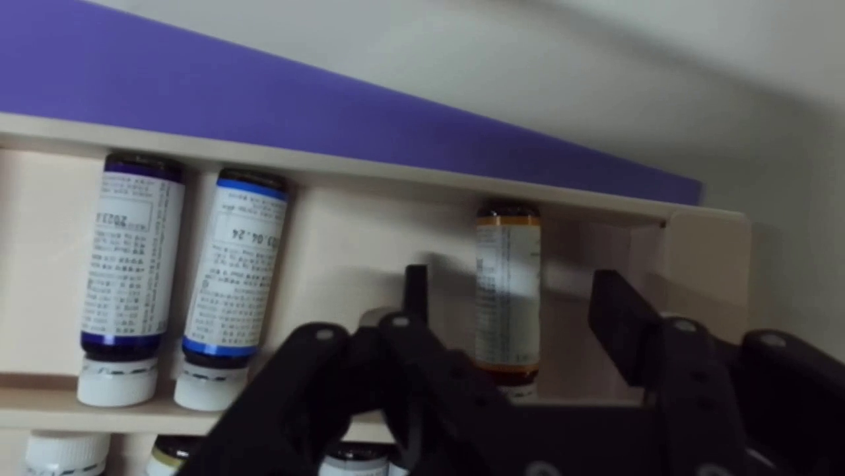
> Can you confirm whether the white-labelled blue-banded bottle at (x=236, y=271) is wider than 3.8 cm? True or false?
False.
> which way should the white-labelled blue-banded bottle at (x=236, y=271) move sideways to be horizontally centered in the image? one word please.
Right.
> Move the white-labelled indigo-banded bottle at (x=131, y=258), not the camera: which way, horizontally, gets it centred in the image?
Right.
